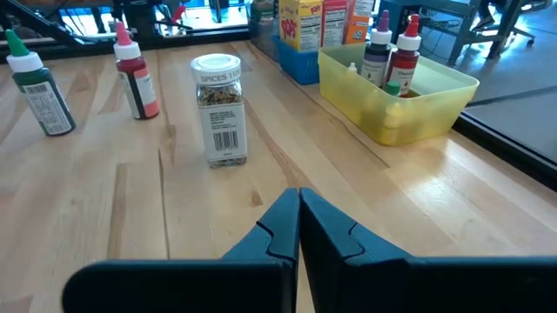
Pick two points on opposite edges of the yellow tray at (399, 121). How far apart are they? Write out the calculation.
True size ≈ 18.2 cm
Endpoints: (320, 82), (458, 113)
Size in pixels = √((458 − 320)² + (113 − 82)²) = 141 px
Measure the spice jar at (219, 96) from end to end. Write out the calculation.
True size ≈ 11.1 cm
Endpoints: (214, 54), (228, 165)
Size in pixels = √((228 − 214)² + (165 − 54)²) = 112 px
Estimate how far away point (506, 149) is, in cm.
31.4
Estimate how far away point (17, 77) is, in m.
0.307
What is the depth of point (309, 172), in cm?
29.8
